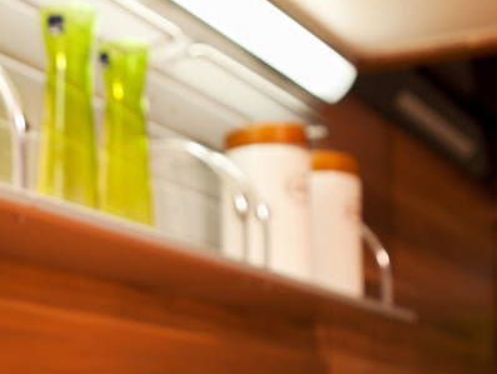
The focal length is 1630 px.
From where this photo was taken, how far away is the white canister near (277,192)? Report lengths in m. Format: JSON
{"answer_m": 2.06}
Tell me the distance from the viewpoint to the wooden canister lid near (269,134). Report lengths in m. Format: JSON
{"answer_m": 2.09}
How far is the green object on shelf near (69,104) from where the picture was taken? Report lengths in m. Format: JSON
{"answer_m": 1.77}
Compute the depth of the spot at pixel (341,338) in camera coordinates. Report lengths in m. Format: JSON
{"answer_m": 2.55}
Does the spot at pixel (134,145) or the spot at pixel (360,335) sit farther from the camera? Format: JSON
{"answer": "spot at pixel (360,335)"}
what's the real distance the green object on shelf near (69,104) to the wooden canister lid near (269,134)
Report lengths in m. Format: JSON
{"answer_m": 0.40}
Estimate how far from the lens the spot at pixel (66,302) is. Report lengths in m. Format: JSON
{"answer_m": 1.92}
The spot at pixel (360,335) to the white canister near (277,192), how far? Report lengths in m. Format: JSON
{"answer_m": 0.59}
